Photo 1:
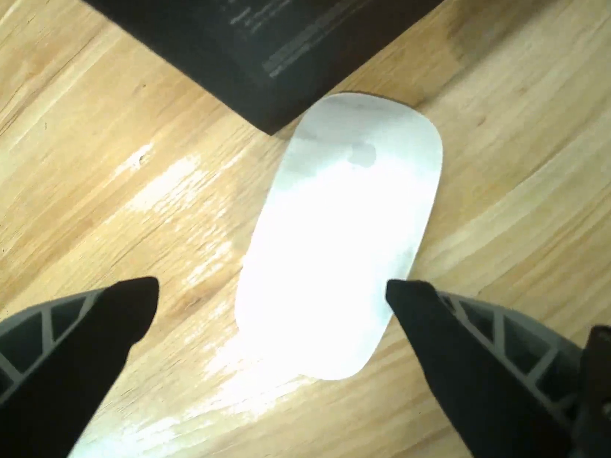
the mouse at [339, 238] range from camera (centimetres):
12.9
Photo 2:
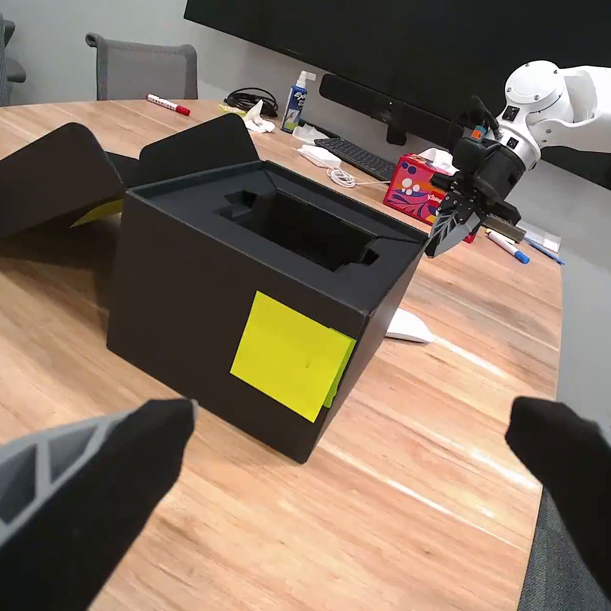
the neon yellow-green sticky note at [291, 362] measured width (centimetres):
8.1
